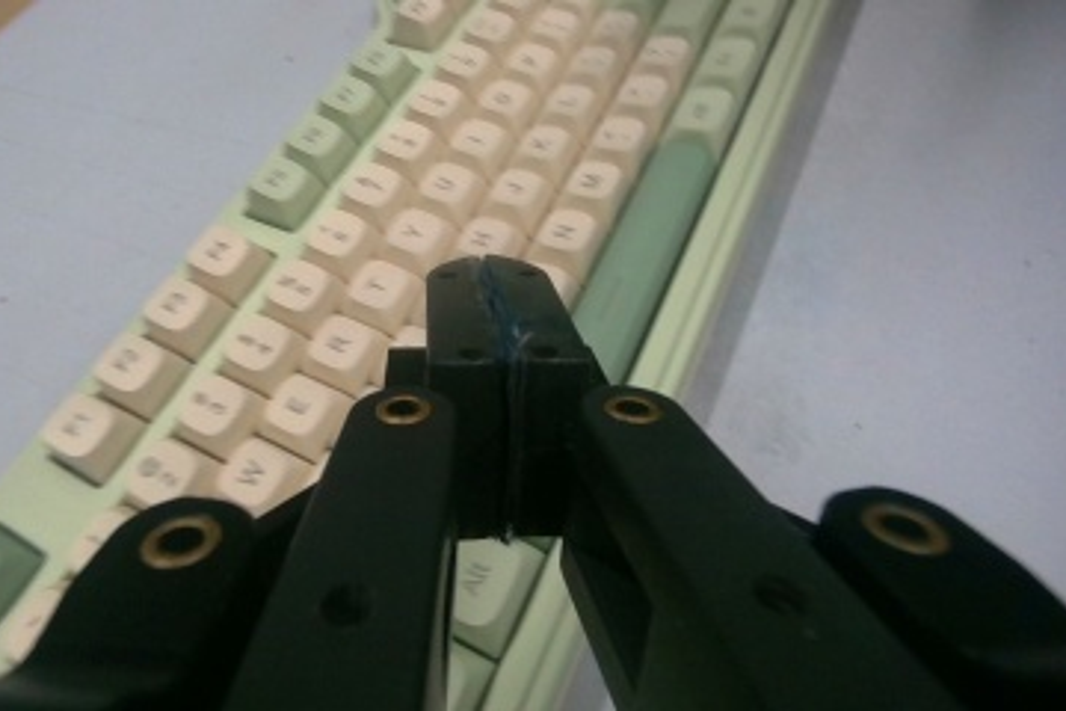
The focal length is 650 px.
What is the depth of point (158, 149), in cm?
27.3
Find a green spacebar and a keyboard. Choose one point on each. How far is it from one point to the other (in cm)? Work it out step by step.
Green spacebar: pixel (638, 262), depth ≈ 15.8 cm
Keyboard: pixel (549, 131), depth ≈ 18.6 cm
Difference in the image plane ≈ 4.5 cm
Depth difference = 18.6 - 15.8 = 2.8 cm
Straight-line distance = √(difference in the image plane² + depth difference²) = √(4.5² + 2.8²) = 5.3 cm
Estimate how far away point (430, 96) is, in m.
0.198
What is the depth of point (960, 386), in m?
0.155
